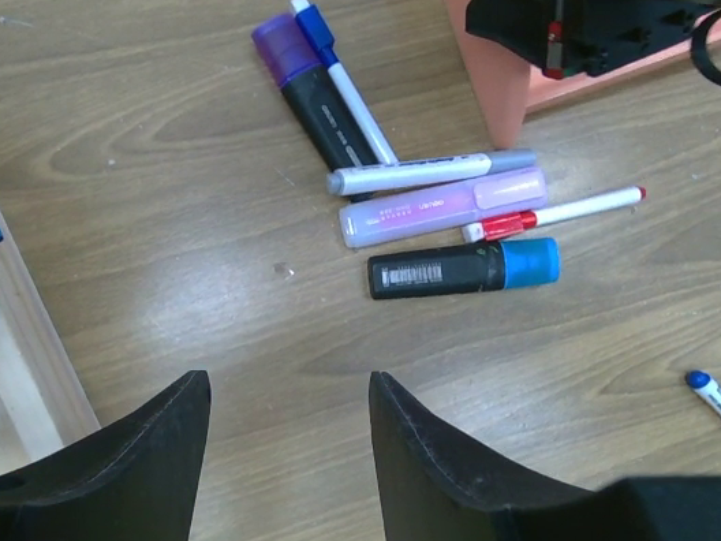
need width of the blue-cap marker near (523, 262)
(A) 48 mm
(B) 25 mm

B

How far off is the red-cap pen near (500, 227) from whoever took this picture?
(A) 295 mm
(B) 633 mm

A

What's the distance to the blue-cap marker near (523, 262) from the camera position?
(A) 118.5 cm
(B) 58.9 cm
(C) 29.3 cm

C

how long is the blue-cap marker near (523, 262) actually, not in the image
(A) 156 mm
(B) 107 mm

B

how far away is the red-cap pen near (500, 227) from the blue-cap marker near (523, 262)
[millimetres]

23 mm

